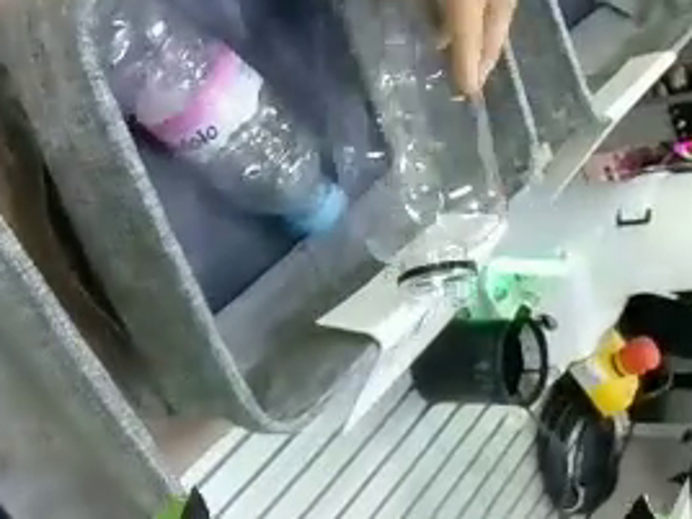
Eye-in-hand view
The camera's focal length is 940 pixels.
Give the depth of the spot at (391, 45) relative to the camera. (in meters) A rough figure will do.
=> It's 0.55 meters away.
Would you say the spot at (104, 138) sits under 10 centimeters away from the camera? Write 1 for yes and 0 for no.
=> 0
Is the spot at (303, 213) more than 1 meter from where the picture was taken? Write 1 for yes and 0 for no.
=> 0
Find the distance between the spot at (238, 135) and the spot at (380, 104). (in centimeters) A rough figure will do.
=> That's roughly 12 centimeters.
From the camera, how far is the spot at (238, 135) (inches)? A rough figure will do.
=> Roughly 19 inches.
